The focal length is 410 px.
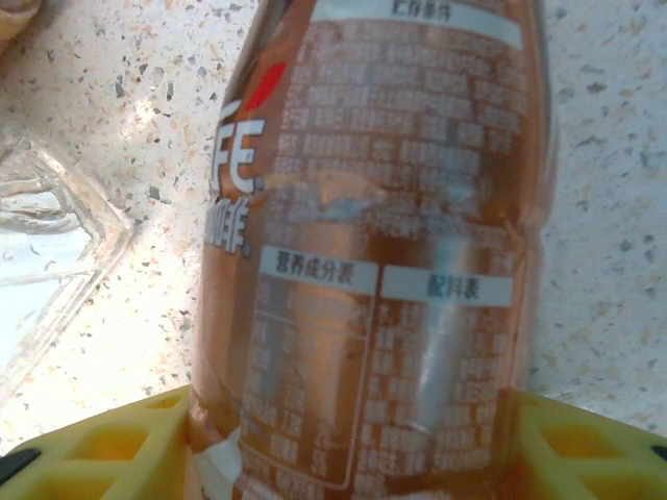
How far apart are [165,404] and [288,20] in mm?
73

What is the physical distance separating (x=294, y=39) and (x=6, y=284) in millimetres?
124

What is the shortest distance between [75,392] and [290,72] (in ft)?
0.39

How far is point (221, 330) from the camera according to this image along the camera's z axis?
0.06m

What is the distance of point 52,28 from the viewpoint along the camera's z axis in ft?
0.39

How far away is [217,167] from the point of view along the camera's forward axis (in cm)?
6.9

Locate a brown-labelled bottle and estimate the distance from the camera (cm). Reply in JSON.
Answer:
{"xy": [386, 261], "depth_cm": 5.3}

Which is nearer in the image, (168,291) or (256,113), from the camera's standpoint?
(256,113)

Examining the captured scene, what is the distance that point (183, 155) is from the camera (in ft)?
0.36

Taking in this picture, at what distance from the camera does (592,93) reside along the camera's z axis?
0.09 metres

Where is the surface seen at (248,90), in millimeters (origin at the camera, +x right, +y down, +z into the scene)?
(-14, -26, 65)

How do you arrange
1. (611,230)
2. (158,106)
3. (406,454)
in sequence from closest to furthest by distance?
(406,454)
(611,230)
(158,106)

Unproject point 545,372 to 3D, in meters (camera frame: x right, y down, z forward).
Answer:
(0.049, 0.028, 0.095)

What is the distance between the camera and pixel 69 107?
4.64 inches

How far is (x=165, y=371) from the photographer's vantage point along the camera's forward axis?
0.12 metres

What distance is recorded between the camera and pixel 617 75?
8.8 centimetres

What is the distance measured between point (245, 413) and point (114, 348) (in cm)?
8.0

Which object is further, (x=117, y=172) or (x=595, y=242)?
(x=117, y=172)

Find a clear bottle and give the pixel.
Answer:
(47, 234)
